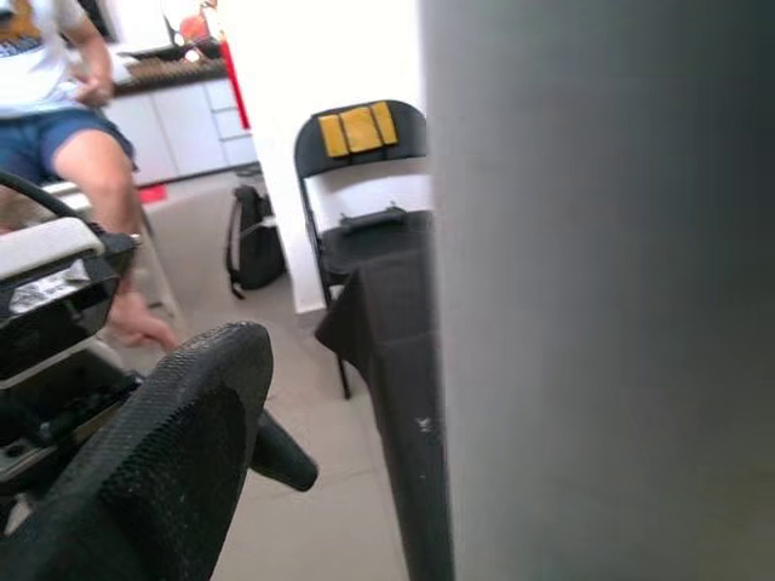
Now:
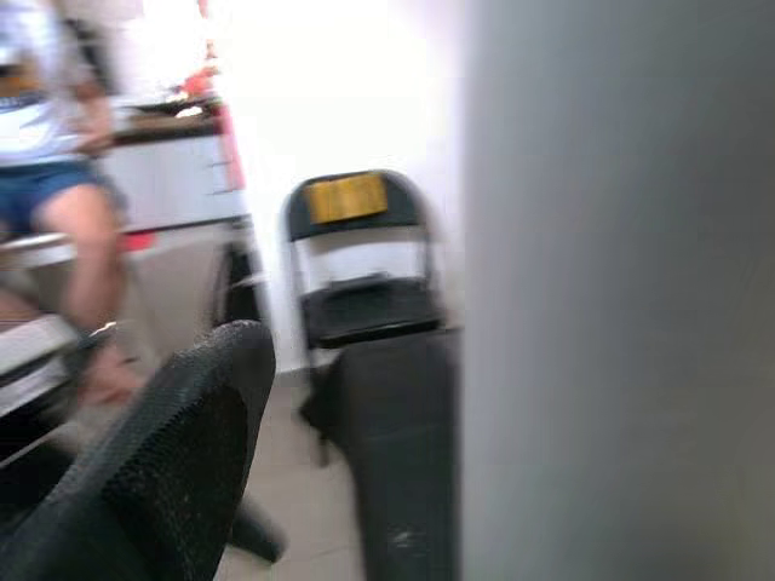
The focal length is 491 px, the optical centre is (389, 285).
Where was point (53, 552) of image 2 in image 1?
on the gripper
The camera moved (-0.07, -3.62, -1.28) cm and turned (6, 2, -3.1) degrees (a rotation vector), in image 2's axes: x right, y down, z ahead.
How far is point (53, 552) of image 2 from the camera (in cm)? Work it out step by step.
In image 1: it moves with the camera, so can't triangulate
Estimated depth ~ 6.3 cm
